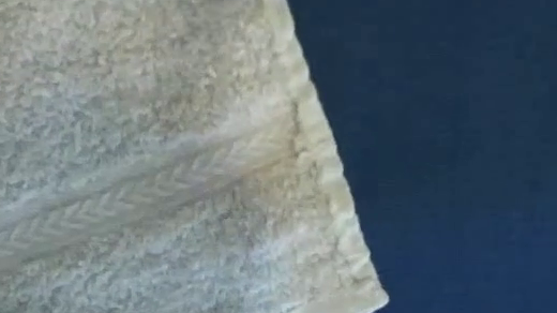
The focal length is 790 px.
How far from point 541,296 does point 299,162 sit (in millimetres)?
89

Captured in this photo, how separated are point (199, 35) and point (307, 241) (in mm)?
69

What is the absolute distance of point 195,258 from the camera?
0.235m

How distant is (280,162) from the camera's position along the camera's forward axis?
229 mm

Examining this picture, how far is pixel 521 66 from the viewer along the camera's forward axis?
22.7cm

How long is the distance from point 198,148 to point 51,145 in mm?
42

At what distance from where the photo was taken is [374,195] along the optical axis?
0.235m

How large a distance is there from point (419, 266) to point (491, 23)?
73 millimetres

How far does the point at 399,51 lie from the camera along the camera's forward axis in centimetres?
22.2

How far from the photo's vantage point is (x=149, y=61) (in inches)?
8.57

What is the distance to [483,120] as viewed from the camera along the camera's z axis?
0.230 m

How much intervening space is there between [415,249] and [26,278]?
119mm

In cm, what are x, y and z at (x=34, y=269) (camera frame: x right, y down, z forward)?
(-7.4, 3.4, 23.1)

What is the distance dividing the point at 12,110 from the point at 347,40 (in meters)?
0.094

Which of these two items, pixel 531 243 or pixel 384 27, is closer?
pixel 384 27

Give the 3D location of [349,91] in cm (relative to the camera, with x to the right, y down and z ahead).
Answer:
(1.9, -1.8, 22.5)

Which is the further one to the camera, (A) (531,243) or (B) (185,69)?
(A) (531,243)

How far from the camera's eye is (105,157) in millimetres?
224

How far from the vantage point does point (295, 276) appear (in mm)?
240

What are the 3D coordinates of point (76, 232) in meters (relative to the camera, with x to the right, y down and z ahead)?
(-0.060, 0.022, 0.230)
